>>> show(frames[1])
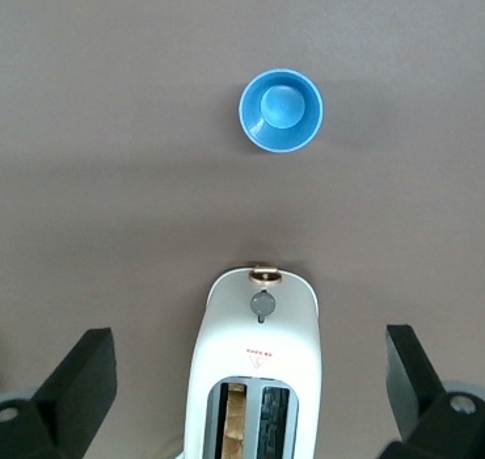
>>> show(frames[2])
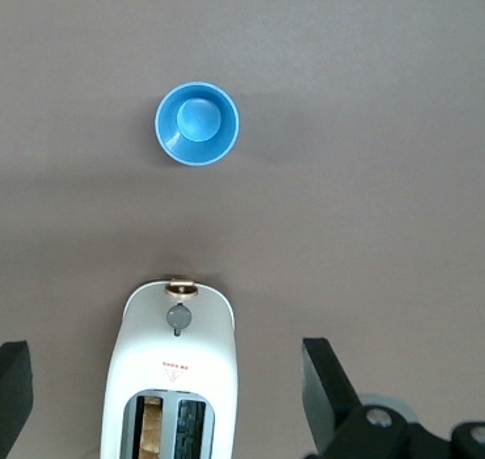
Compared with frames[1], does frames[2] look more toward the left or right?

right

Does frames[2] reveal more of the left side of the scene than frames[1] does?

no

